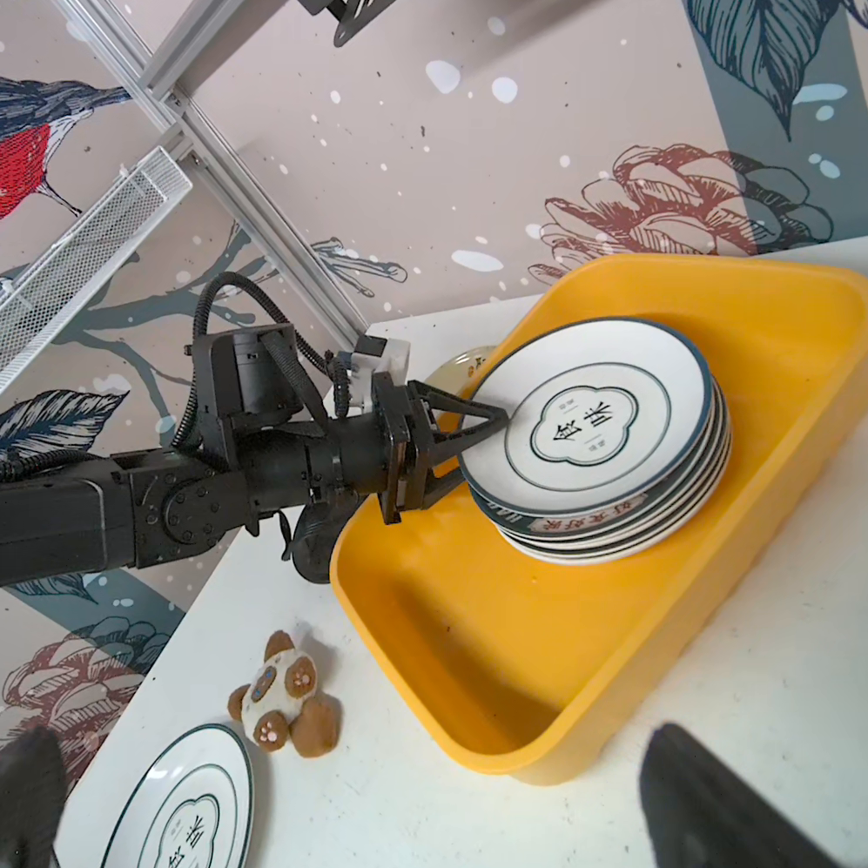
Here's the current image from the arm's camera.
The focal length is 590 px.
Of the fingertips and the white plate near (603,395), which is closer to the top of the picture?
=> the white plate near (603,395)
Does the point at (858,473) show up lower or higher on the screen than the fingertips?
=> higher
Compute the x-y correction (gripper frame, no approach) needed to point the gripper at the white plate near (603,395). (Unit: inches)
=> right: 7.6 inches, down: 3.9 inches
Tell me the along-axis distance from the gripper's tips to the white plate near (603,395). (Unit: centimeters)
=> 34.0 centimeters
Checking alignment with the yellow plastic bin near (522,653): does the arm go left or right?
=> right
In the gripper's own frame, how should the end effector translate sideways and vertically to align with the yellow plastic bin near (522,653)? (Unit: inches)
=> right: 4.6 inches, down: 8.9 inches
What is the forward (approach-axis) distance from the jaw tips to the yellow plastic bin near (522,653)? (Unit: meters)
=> 0.226 meters
